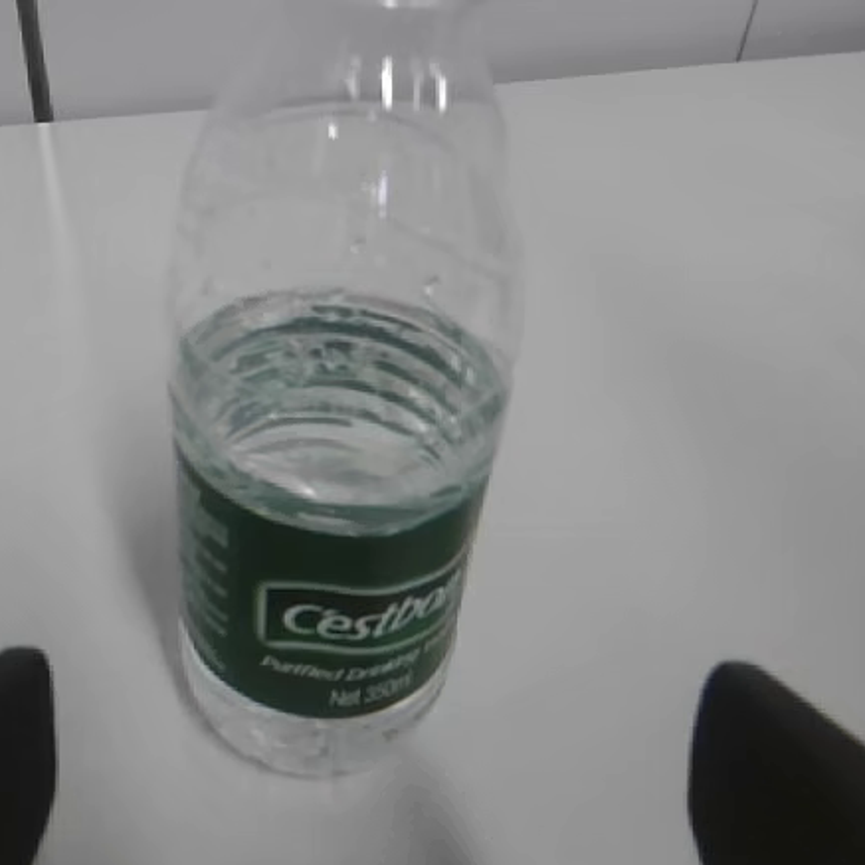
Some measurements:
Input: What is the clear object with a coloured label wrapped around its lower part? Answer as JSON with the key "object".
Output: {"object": "plastic water bottle"}
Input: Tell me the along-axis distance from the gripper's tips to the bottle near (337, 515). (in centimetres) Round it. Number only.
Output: 4
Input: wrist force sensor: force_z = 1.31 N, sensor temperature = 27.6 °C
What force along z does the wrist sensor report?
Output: The wrist sensor reports a z force of 1.31 N.
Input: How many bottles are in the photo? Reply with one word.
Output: One
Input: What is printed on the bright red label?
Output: The label is green, not red, and its visible text includes "Purified Drinking" and "Net 350ml".
